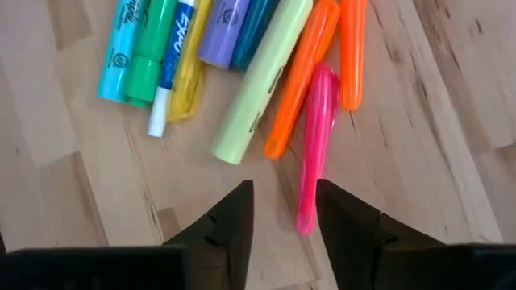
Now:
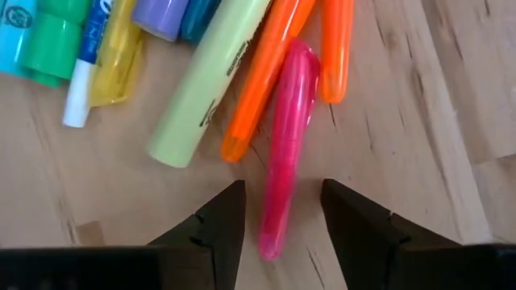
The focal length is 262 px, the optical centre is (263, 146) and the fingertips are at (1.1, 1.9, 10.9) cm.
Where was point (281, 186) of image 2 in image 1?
[311, 178]
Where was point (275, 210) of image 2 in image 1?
[307, 197]
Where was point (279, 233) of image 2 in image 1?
[311, 214]
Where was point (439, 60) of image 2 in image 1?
[439, 70]
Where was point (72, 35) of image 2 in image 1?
[155, 70]
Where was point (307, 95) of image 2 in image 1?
[330, 106]
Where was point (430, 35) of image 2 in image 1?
[431, 50]
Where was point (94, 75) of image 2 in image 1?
[170, 97]
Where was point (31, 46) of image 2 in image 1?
[129, 80]
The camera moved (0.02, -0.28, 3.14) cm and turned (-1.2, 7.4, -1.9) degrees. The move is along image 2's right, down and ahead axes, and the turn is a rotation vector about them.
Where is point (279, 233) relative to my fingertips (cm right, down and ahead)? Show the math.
Match in image 1: (311, 214)
Lens distortion: small
Without the rotation = (311, 214) rotated by (1.2, -7.4, 1.9) degrees = (274, 208)
Parallax in y = 208 - 233 = -25 px
Pixels from centre = 208 - 146 = 62 px
Depth = (focal length * move down - pixels from centre * move ahead) / parallax = (262 * (-0.28) - 62 * 3.14) / (-25) = (-73.36 - 194.68) / (-25) = -268.04 / (-25) = 10.7 cm
Right of the camera = (x - centre x) * depth / focal length = (279 - 263) * 10.7 / 262 = 0.7 cm
Down from the camera = (y - centre y) * depth / focal length = (233 - 146) * 10.7 / 262 = 3.6 cm
Offset = (right, down, depth) - fingertips = (0.7, 3.6, 10.7) - (1.1, 1.9, 10.9) = (-0.4, 1.7, -0.2) cm
Would the fingertips close on that exact spot? maybe
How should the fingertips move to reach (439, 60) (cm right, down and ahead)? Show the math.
Match in image 1: (439, 70)
Lens distortion: small
Without the rotation = (439, 70) rotated by (1.2, -7.4, 1.9) degrees = (397, 75)
Parallax in x = 397 - 439 = -42 px
Pixels from centre = 397 - 263 = 134 px
Depth = (focal length * move right - pixels from centre * move ahead) / parallax = (262 * 0.02 - 134 * 3.14) / (-42) = (5.24 - 420.76) / (-42) = -415.52 / (-42) = 9.9 cm
Right of the camera = (x - centre x) * depth / focal length = (439 - 263) * 9.9 / 262 = 6.7 cm
Down from the camera = (y - centre y) * depth / focal length = (60 - 146) * 9.9 / 262 = -3.2 cm
Offset = (right, down, depth) - fingertips = (6.7, -3.2, 9.9) - (1.1, 1.9, 10.9) = (5.6, -5.1, -1.0) cm
Would the fingertips close on that exact spot? no
